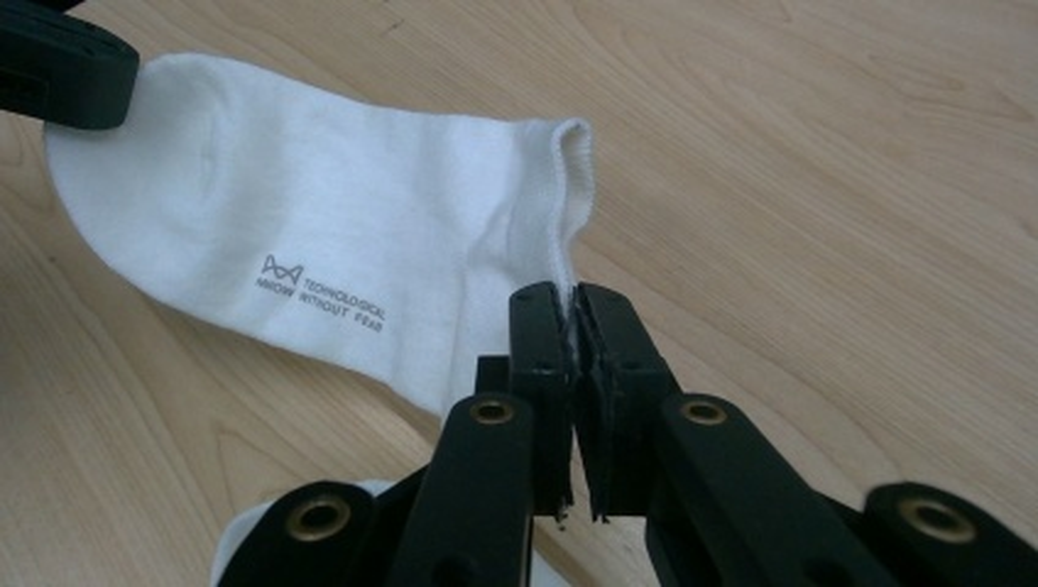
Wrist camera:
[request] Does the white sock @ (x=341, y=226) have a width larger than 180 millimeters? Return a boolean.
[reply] false
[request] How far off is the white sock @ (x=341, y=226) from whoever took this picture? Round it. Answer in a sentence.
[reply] The camera sees the white sock @ (x=341, y=226) at a depth of 6 inches.
